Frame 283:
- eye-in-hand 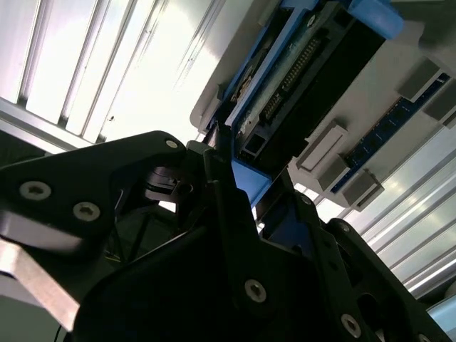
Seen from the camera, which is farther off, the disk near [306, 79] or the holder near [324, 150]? the holder
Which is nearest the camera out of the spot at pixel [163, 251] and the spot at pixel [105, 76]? the spot at pixel [163, 251]
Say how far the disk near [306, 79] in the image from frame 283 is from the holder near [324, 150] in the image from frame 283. 177 millimeters
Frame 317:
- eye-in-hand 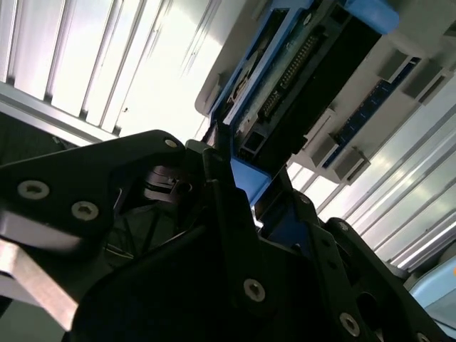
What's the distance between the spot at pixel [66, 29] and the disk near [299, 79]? 269 millimeters
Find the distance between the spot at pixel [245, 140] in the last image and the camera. 124 millimeters
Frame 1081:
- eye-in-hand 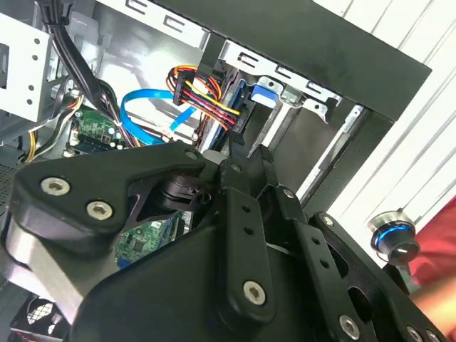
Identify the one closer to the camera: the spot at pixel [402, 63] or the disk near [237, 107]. the spot at pixel [402, 63]
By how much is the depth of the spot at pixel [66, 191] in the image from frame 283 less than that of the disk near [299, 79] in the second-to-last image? 45 millimeters
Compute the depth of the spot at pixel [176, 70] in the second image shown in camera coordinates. 295 millimeters
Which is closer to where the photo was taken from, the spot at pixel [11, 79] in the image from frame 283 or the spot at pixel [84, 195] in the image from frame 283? the spot at pixel [84, 195] in the image from frame 283
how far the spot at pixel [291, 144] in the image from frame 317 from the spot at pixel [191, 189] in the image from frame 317 47 millimeters
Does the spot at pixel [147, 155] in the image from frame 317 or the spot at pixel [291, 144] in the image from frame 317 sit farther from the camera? the spot at pixel [291, 144] in the image from frame 317
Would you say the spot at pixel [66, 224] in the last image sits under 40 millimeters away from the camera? nope
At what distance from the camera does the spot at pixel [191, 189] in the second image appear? 111 millimeters
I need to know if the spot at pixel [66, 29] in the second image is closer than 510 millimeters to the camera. yep
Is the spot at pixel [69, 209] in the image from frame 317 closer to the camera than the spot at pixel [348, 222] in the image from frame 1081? yep
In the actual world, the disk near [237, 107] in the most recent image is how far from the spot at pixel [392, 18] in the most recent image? 244 millimeters
